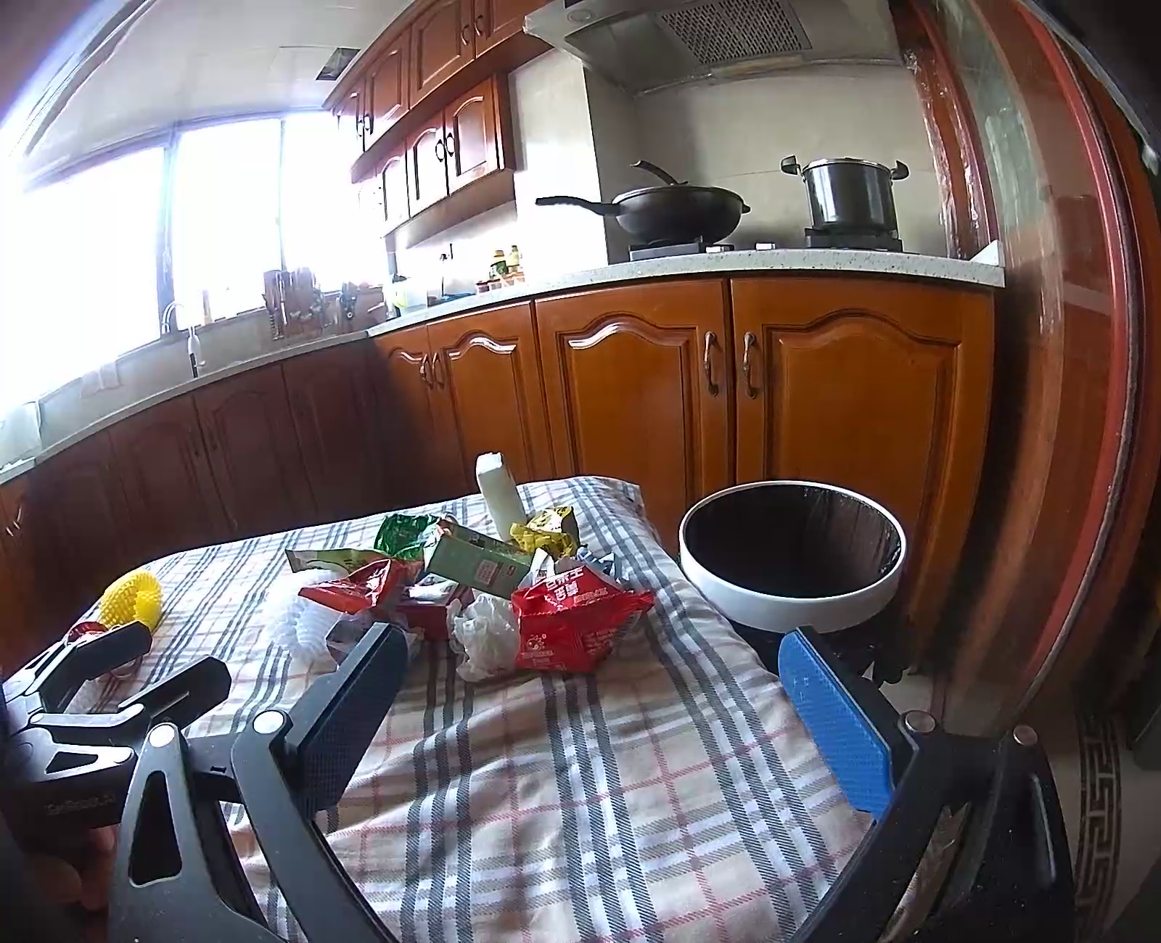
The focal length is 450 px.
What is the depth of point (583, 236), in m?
1.118
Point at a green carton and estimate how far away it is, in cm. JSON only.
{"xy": [461, 555], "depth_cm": 31.7}
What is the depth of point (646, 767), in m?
0.197
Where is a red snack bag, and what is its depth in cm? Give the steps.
Pixel: (570, 616)
Edge pixels: (582, 566), (582, 672)
Span in the image = 672 - 566 = 106 px
Actual span ≈ 6.2 cm
Distance = focal length * actual span / span in the image = 450 * 6.2 / 106 = 26.3 cm
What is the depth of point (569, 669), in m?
0.247
